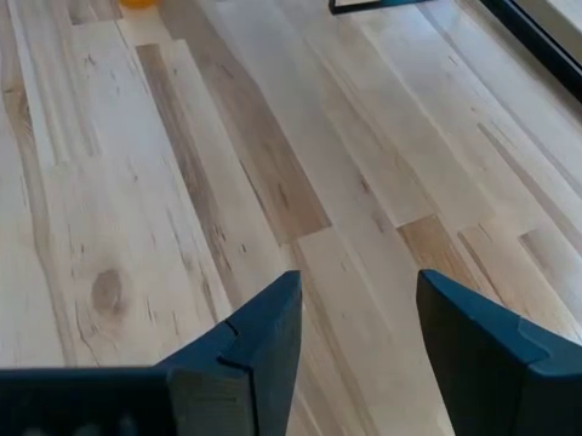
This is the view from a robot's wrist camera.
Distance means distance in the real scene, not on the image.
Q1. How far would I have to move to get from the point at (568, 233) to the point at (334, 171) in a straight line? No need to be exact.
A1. 203 mm

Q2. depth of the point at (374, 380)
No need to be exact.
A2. 238 mm

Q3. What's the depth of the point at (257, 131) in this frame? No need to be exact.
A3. 328 mm

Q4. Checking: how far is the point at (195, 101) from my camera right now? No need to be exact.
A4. 339 mm

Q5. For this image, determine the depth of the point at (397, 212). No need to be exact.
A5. 301 mm

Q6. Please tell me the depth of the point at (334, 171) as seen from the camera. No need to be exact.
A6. 315 mm

